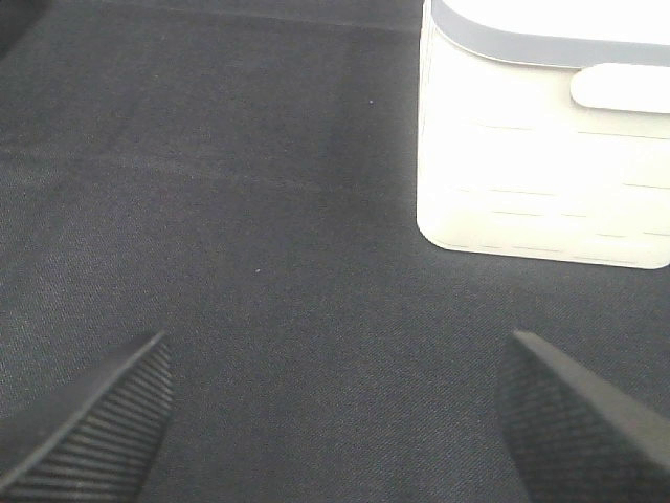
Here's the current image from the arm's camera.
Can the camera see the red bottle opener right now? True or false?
False.

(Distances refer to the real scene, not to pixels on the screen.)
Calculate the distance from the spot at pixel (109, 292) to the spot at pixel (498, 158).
313 millimetres.

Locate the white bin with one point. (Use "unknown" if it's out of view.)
(543, 137)

